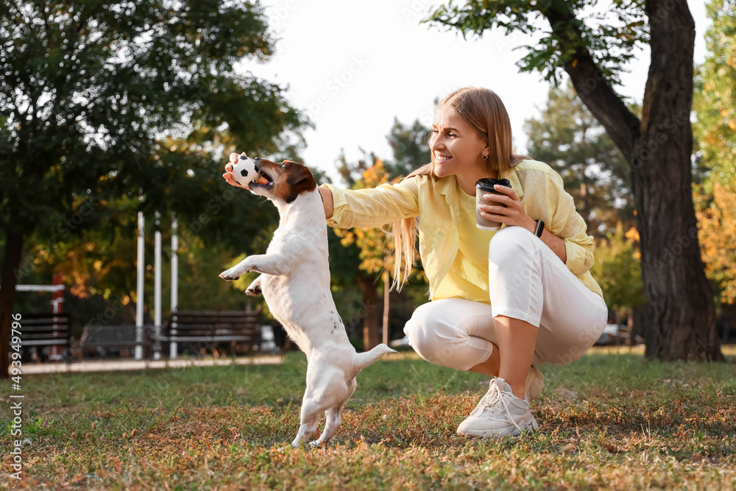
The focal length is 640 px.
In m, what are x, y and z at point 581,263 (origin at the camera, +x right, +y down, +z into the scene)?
(1.12, 0.09, 3.34)

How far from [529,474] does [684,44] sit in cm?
745

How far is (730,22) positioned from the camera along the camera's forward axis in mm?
18047

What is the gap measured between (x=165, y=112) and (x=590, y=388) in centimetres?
717

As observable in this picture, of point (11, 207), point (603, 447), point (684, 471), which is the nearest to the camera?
point (684, 471)

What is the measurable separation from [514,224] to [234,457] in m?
1.71

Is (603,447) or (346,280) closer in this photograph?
(603,447)

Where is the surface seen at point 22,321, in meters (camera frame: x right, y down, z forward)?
(-5.95, 1.30, 10.97)

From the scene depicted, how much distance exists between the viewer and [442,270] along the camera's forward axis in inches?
136

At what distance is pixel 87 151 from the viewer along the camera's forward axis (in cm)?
878

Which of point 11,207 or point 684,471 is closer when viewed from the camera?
point 684,471

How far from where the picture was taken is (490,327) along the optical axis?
3.31 m

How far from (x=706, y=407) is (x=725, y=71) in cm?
1805

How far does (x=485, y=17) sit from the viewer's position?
7574mm

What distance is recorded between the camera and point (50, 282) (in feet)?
88.2

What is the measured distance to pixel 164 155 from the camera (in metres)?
9.41

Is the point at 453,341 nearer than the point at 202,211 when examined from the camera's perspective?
Yes

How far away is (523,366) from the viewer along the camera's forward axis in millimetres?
3014

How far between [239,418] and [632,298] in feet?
88.9

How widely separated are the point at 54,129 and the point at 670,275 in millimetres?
8221

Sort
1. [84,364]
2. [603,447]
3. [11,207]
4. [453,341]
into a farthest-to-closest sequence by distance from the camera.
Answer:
[84,364] > [11,207] > [453,341] > [603,447]

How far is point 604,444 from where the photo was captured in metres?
2.68

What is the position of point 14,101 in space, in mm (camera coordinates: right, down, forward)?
(-4786, -1952, 8625)
